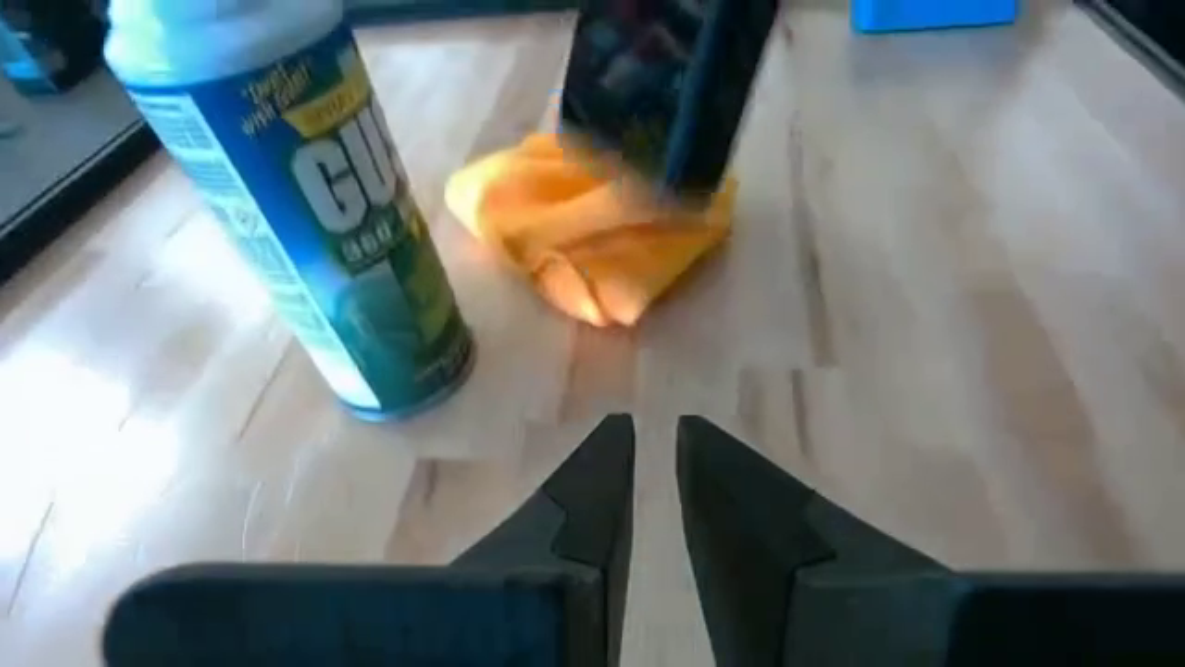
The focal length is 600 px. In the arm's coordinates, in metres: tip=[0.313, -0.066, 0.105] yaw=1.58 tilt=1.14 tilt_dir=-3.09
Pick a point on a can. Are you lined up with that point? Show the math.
Can: at (273, 132)
Going straight down, the gripper lands at: (664, 657)
Gap right in the image ~ -0.100 m
Gap up in the image ~ 0.098 m
Image right, in the arm's axes = (cos(yaw), sin(yaw)) = (cos(1.58), sin(1.58)) = (-0.009, 1.000)
Image up, in the arm's axes = (-sin(yaw), cos(yaw)) = (-1.000, -0.009)
Move = gap right * image right + gap up * image up = -0.100 * (-0.009, 1.000) + 0.098 * (-1.000, -0.009) = (-0.097, -0.101) m
Target = tip + move = (0.313, -0.066) + (-0.097, -0.101) = (0.216, -0.167) m
Distance to move = sqrt((-0.097)**2 + (-0.101)**2) = 0.140 m
Lined up (within 0.02 m)? 0.140 >= 0.02, so no
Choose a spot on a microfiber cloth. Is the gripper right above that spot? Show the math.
Microfiber cloth: at (602, 243)
Going straight down, the gripper lands at: (664, 657)
Gap right in the image ~ -0.015 m
Gap up in the image ~ 0.158 m
Image right, in the arm's axes = (cos(yaw), sin(yaw)) = (cos(1.58), sin(1.58)) = (-0.009, 1.000)
Image up, in the arm's axes = (-sin(yaw), cos(yaw)) = (-1.000, -0.009)
Move = gap right * image right + gap up * image up = -0.015 * (-0.009, 1.000) + 0.158 * (-1.000, -0.009) = (-0.158, -0.016) m
Target = tip + move = (0.313, -0.066) + (-0.158, -0.016) = (0.155, -0.082) m
Distance to move = sqrt((-0.158)**2 + (-0.016)**2) = 0.159 m
Lined up (within 0.02 m)? 0.159 >= 0.02, so no
